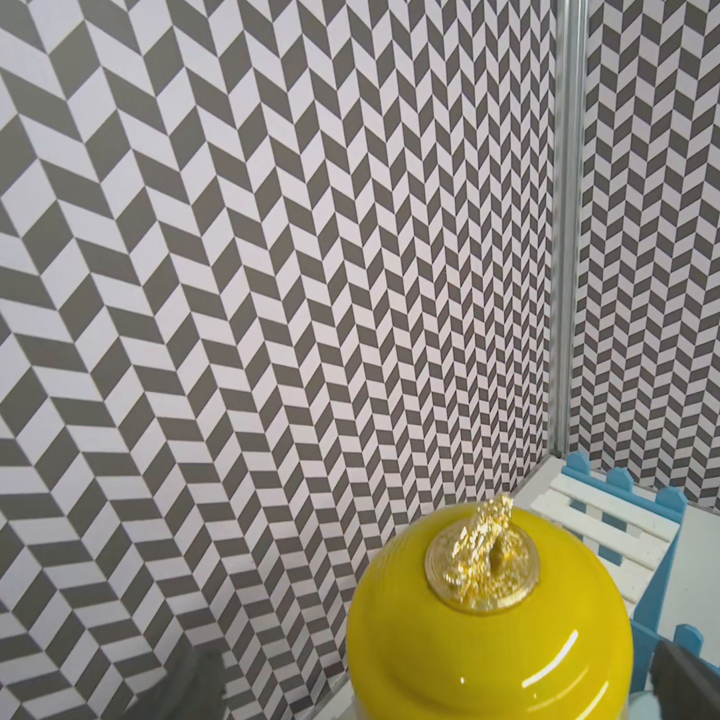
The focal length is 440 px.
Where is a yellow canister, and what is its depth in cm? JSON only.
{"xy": [486, 666], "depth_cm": 16.1}
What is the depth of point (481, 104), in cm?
52.8
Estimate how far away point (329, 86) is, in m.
0.38
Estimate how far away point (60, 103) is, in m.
0.26
